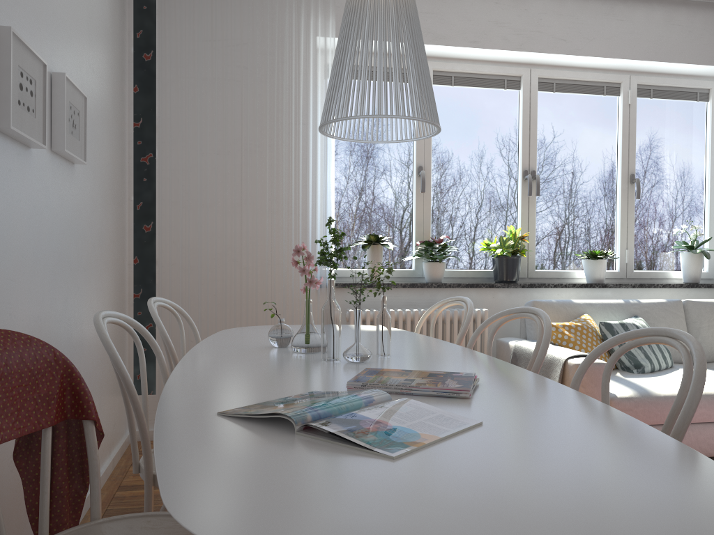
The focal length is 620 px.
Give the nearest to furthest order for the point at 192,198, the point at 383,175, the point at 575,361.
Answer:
the point at 575,361 → the point at 192,198 → the point at 383,175

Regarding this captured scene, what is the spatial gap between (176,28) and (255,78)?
518 mm

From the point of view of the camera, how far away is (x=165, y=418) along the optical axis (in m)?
1.11

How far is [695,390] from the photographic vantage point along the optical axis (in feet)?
3.72

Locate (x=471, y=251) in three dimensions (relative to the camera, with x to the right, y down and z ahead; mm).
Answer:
(786, -188, 4264)

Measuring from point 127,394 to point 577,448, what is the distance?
1.07 meters

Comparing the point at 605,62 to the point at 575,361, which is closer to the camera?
the point at 575,361

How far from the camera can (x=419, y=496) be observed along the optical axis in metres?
0.75

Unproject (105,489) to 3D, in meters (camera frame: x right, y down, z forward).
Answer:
(-1.16, 0.98, 2.86)

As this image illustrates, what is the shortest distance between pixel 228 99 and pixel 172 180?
0.57m

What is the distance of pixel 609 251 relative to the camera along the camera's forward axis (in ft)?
14.1

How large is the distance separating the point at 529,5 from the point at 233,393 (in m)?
3.65

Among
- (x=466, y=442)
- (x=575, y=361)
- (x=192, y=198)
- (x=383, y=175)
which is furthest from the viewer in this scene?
(x=383, y=175)

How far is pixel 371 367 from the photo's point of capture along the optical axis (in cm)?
168

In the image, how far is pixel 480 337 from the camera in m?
3.79

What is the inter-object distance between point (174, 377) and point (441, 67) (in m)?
3.29

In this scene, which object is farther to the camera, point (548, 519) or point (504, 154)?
point (504, 154)

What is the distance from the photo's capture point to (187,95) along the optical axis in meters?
3.60

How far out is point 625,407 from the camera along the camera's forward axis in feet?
9.69

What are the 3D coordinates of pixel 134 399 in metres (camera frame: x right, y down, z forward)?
(-0.55, 0.30, 1.52)

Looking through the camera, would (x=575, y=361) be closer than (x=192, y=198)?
Yes

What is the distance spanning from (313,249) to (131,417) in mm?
2200

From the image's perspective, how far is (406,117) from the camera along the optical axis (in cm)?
135
